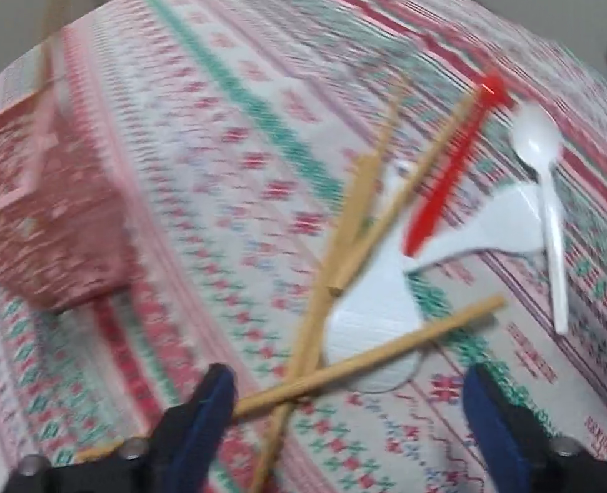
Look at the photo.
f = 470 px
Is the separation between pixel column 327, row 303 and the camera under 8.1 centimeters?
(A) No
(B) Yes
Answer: A
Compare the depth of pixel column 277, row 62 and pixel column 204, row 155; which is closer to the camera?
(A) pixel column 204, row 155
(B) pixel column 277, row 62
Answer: A
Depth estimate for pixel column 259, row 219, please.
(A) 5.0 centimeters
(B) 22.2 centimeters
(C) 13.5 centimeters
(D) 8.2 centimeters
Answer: B
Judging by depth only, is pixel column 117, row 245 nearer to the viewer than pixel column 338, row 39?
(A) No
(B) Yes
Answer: B
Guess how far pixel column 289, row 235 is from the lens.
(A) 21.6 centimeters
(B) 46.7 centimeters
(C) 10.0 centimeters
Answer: A
